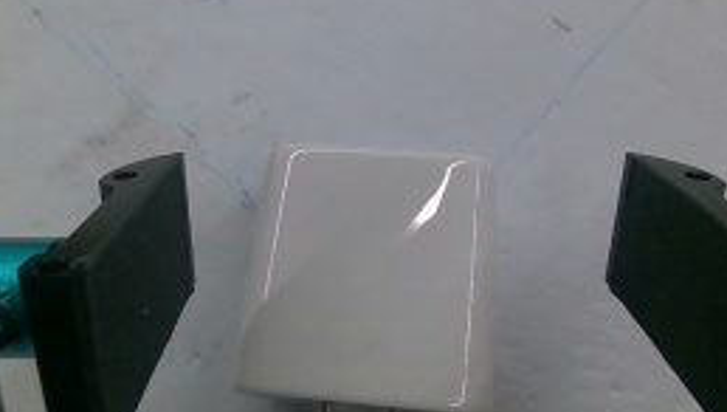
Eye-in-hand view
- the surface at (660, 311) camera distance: 9.4 centimeters
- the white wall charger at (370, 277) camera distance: 11.6 centimeters
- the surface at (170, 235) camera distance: 9.7 centimeters
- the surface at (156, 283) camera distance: 9.0 centimeters
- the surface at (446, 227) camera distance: 11.8 centimeters
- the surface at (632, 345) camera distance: 13.4 centimeters
